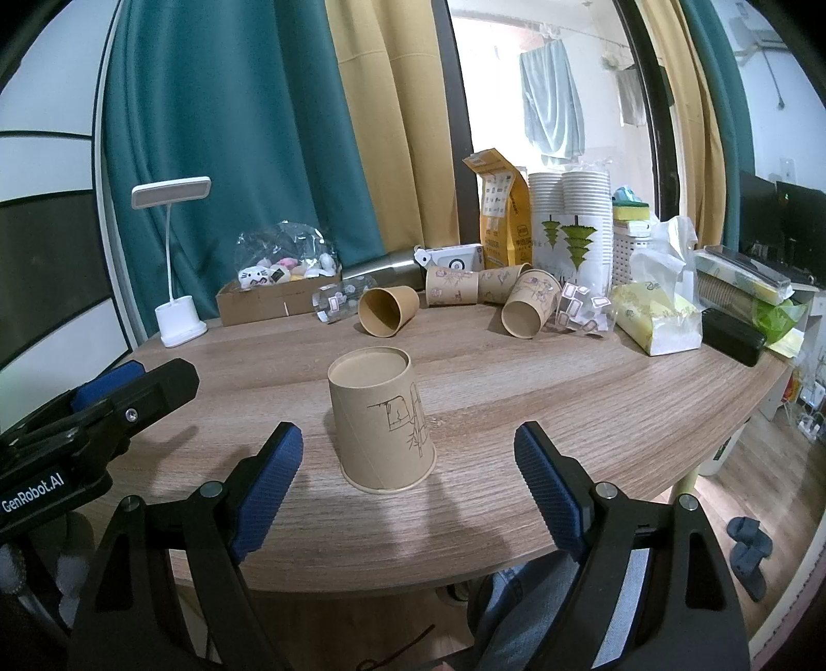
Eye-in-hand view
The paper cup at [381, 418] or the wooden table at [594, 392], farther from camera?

wooden table

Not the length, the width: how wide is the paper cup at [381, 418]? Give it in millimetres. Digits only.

58

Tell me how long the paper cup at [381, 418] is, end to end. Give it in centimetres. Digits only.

10.1

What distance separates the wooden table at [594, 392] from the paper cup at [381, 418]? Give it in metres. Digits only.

0.210

